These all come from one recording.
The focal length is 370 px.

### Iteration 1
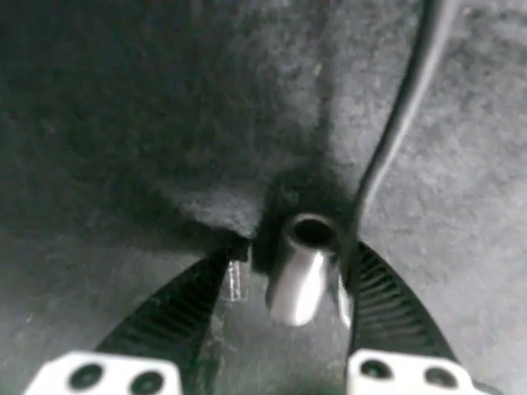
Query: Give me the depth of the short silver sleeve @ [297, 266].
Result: 0.115 m

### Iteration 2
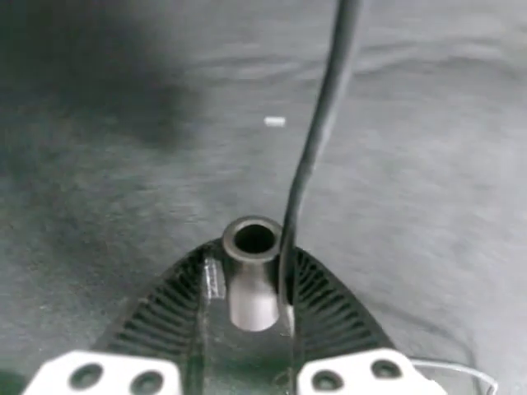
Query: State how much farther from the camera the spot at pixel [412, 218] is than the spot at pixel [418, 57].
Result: 0.044 m

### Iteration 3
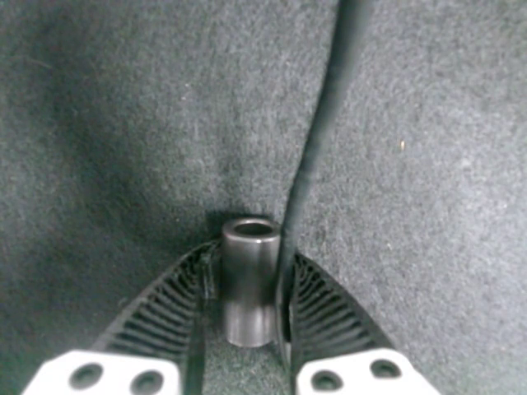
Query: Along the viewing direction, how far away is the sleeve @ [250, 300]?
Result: 0.112 m
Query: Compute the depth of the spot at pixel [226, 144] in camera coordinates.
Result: 0.114 m
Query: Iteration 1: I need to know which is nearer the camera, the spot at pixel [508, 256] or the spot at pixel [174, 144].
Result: The spot at pixel [174, 144]

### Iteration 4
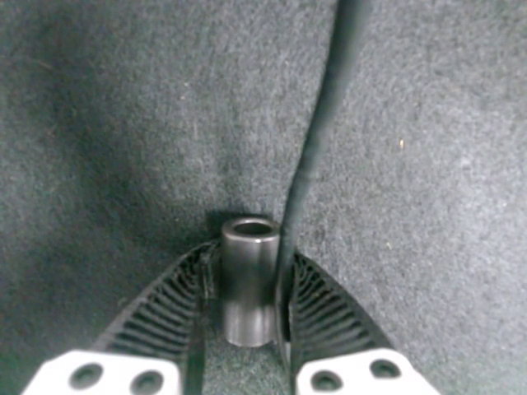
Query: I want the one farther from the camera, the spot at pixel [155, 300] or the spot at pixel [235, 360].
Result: The spot at pixel [235, 360]
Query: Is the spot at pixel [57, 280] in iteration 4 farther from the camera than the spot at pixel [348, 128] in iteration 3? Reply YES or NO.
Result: YES

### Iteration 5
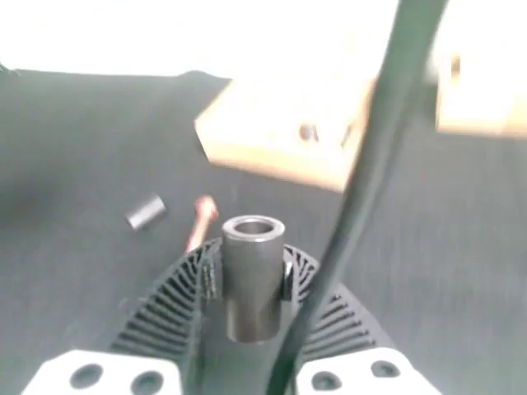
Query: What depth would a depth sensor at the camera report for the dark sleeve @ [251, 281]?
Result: 0.111 m

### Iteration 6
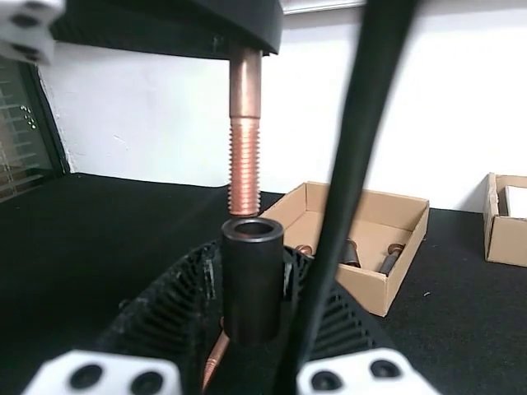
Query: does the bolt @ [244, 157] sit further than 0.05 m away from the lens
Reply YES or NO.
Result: YES
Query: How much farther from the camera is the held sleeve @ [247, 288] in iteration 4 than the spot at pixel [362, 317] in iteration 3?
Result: 0.022 m
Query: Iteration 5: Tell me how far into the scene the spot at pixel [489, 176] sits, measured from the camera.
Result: 0.319 m
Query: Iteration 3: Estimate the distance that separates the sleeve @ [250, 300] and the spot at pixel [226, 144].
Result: 0.048 m
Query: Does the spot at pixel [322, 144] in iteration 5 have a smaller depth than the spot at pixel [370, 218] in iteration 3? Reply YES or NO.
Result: NO
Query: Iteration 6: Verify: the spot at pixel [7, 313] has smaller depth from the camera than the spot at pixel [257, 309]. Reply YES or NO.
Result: NO
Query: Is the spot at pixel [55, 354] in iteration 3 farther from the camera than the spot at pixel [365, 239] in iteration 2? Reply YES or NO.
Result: NO
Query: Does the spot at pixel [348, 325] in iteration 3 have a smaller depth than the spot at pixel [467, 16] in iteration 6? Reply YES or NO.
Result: YES
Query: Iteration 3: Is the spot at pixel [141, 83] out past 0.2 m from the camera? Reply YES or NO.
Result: NO
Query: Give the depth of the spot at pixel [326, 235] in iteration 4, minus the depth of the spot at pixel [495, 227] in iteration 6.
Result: -0.212 m
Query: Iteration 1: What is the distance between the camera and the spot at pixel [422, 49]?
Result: 0.088 m
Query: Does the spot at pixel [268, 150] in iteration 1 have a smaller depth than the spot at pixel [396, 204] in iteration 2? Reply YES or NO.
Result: YES
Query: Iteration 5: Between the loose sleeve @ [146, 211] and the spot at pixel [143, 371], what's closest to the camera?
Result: The spot at pixel [143, 371]
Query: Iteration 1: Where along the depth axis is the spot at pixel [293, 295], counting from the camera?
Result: 0.125 m
